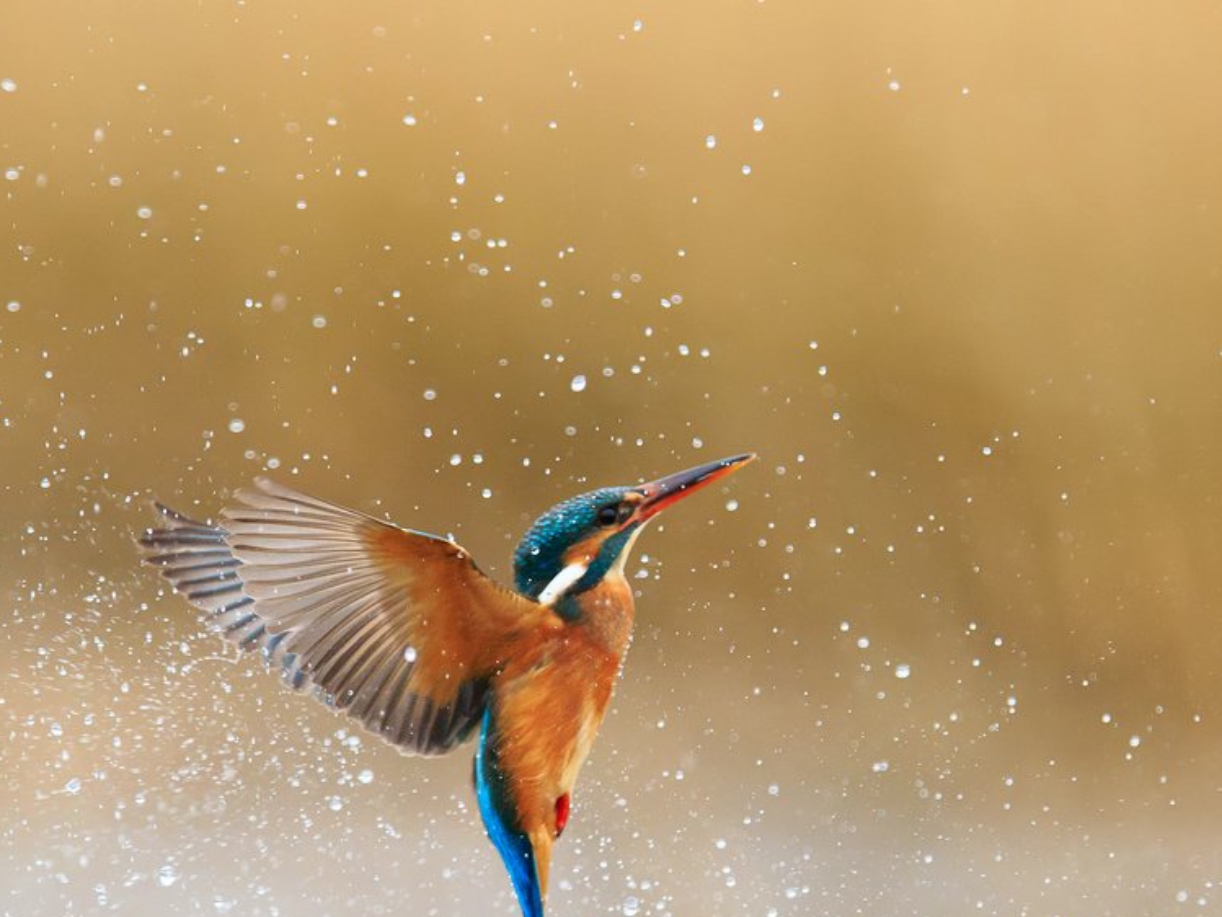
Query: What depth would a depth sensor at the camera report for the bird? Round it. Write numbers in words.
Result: Eighty-two centimetres.
